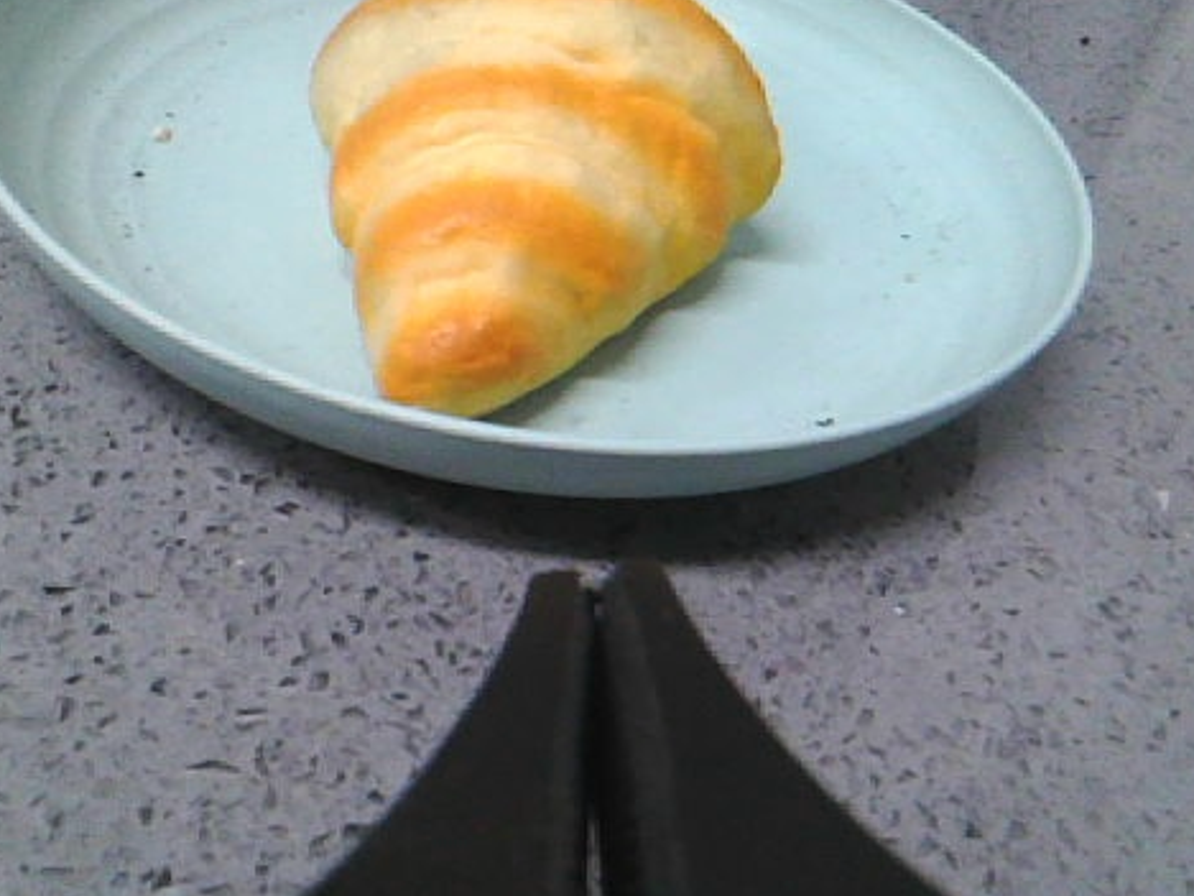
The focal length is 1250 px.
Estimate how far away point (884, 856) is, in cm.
7.0
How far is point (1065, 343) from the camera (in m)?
0.243
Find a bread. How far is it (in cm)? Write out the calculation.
Position in the image: (547, 126)
Edge pixels: (343, 242), (736, 46)
Span in pixels = √((736 − 343)² + (242 − 46)²) = 439 px
Physical span ≈ 7.5 cm
Distance = focal length × physical span / span in pixels = 1250 × 7.5 / 439 = 21.4 cm
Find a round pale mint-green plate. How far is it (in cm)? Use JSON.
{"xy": [131, 62], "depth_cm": 25.1}
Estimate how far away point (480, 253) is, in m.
0.184
